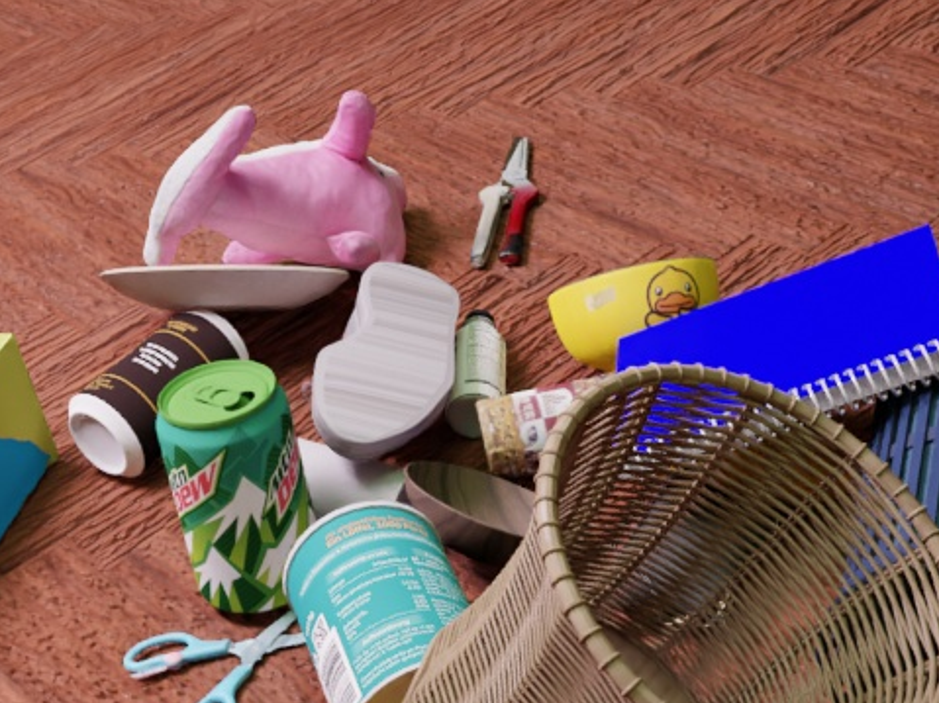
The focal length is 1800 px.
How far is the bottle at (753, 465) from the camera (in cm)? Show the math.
Endpoints: (646, 454), (857, 469)
Real size ≈ 13.3 cm
Size in the image = √((857 - 646)² + (469 - 454)²) = 212 px
Depth = focal length × real size / size in the image = 1800 × 13.3 / 212 = 112.9 cm
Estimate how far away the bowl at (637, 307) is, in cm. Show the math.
Endpoints: (557, 334), (718, 281)
Real size ≈ 11.7 cm
Size in the image = √((718 - 557)² + (334 - 281)²) = 169 px
Depth = focal length × real size / size in the image = 1800 × 11.7 / 169 = 124.6 cm
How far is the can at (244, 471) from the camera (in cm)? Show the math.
Endpoints: (207, 362), (270, 610)
Real size ≈ 16.0 cm
Size in the image = √((270 - 207)² + (610 - 362)²) = 256 px
Depth = focal length × real size / size in the image = 1800 × 16.0 / 256 = 112.5 cm
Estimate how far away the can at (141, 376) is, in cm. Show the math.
Endpoints: (85, 458), (233, 327)
Real size ≈ 14.3 cm
Size in the image = √((233 - 85)² + (458 - 327)²) = 198 px
Depth = focal length × real size / size in the image = 1800 × 14.3 / 198 = 130.0 cm
